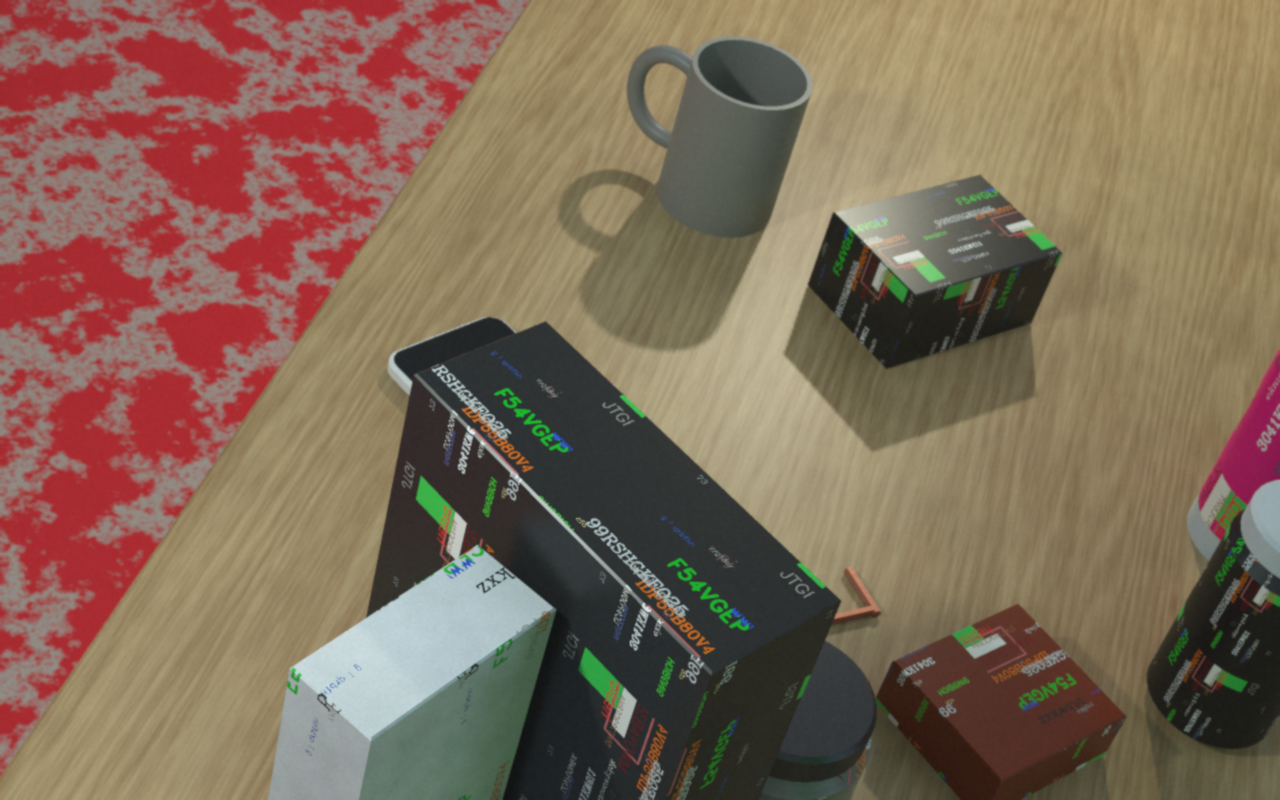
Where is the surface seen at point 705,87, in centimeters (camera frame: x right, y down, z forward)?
(3.4, -16.4, 112.7)

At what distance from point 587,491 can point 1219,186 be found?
2.394ft

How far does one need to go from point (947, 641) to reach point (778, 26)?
20.85 inches

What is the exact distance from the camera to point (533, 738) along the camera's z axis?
76.9cm

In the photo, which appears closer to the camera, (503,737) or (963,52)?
(503,737)

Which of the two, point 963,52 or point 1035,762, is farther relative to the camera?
point 963,52

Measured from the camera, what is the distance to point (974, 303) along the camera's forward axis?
3.710 feet

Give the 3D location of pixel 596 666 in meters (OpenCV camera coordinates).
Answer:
(-0.015, 0.090, 0.722)

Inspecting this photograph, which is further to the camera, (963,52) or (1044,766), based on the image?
(963,52)

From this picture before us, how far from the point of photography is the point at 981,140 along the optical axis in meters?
1.306

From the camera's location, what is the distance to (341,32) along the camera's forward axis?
2.509 m

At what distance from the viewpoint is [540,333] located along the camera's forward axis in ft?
2.545

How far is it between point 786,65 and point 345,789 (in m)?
0.595

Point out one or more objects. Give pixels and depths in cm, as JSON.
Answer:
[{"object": "box", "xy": [621, 570], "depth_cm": 69.9}]

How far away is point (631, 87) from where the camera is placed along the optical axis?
1188mm

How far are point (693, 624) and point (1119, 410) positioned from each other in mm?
518

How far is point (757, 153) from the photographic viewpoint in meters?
1.142

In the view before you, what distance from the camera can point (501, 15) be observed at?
2607 mm
